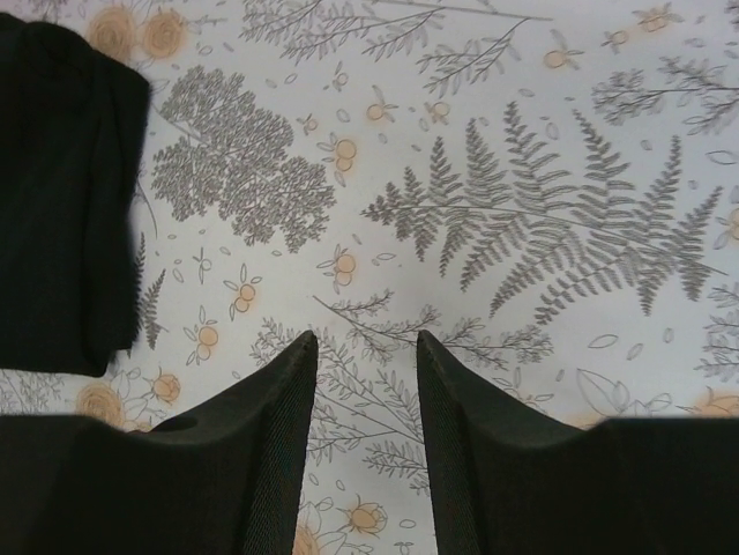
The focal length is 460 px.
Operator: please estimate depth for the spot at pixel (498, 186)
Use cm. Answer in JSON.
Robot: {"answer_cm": 21.7}
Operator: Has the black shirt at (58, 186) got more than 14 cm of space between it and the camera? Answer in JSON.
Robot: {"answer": true}
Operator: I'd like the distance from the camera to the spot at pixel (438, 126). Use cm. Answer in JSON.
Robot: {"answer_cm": 22.4}
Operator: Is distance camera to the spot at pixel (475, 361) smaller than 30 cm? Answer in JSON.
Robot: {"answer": true}
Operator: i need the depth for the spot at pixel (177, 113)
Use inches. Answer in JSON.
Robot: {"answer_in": 10.6}
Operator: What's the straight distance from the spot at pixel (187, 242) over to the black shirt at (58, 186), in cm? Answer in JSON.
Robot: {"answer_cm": 8.1}
